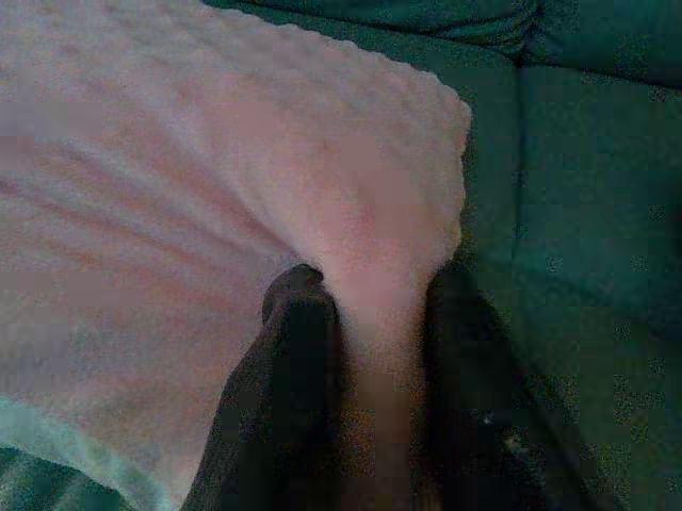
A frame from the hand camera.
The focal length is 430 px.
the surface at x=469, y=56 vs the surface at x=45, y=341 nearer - The surface at x=45, y=341
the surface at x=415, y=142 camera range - 12.6 centimetres
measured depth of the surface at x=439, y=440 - 6.6 centimetres
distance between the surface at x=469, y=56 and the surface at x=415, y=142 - 34.4 centimetres
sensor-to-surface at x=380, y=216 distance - 8.4 centimetres
